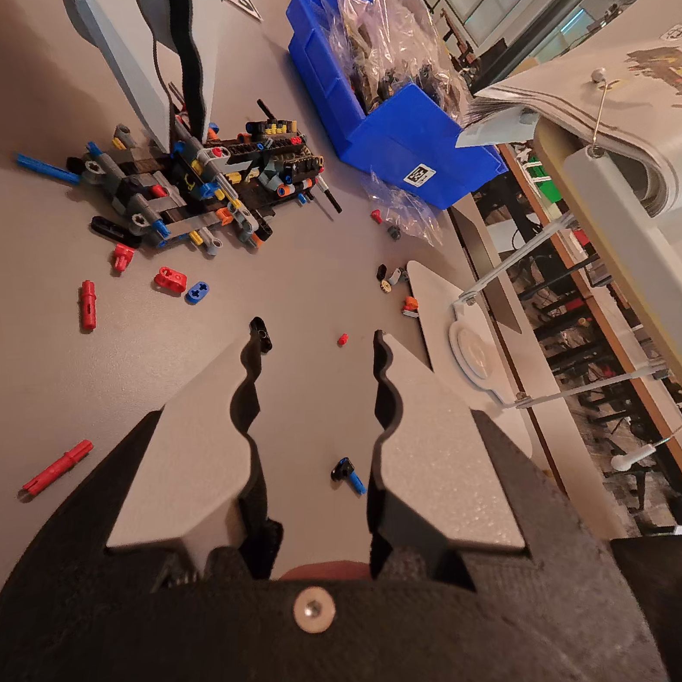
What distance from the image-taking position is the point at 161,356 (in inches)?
6.58

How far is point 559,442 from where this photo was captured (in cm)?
48.6

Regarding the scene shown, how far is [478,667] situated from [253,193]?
28.4cm

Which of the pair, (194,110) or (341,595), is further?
(194,110)

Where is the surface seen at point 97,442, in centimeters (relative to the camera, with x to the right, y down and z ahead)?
(-9.9, 4.1, 13.1)

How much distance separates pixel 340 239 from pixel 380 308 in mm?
78

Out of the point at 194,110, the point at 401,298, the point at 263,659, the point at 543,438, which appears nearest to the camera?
the point at 263,659

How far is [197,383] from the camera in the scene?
0.098 metres

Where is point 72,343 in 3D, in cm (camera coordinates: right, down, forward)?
(-11.7, 0.1, 14.3)

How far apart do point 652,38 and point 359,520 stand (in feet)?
1.606

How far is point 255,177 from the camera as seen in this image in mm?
276

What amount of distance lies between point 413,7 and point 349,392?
0.428 m

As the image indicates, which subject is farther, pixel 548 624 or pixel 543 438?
pixel 543 438

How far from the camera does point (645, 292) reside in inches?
10.85

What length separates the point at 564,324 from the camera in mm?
1910

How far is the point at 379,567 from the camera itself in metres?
0.188

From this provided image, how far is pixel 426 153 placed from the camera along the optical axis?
18.28 inches

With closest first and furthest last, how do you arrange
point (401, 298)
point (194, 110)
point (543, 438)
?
point (194, 110), point (401, 298), point (543, 438)

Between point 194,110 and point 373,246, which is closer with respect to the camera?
point 194,110

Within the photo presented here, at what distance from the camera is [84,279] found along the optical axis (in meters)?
0.159

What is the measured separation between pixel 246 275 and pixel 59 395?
131mm

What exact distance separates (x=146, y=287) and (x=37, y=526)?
0.116 m

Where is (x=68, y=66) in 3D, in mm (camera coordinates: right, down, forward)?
(-167, -166, 215)
